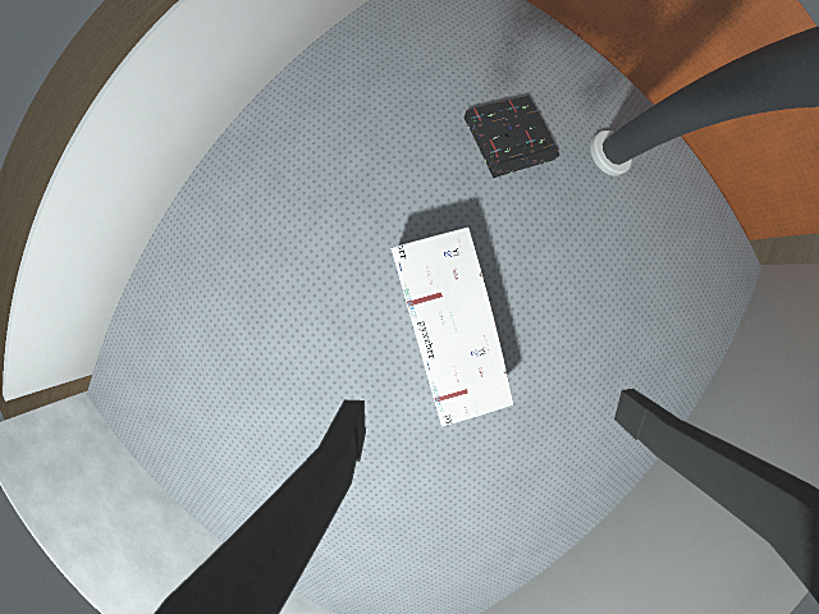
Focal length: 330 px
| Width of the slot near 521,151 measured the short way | 0.020 m |
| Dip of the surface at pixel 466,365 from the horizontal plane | 0° |
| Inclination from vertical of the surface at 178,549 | 0° |
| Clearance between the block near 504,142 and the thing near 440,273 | 0.121 m |
